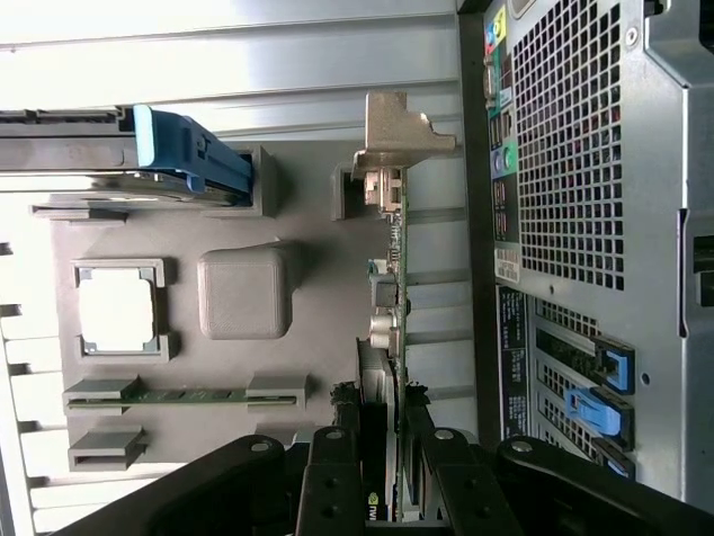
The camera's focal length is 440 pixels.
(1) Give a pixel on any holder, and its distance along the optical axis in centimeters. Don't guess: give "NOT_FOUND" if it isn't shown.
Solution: (246, 293), 14.1 cm
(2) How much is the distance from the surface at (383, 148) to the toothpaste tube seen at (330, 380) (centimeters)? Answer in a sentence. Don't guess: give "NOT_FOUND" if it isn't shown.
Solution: NOT_FOUND
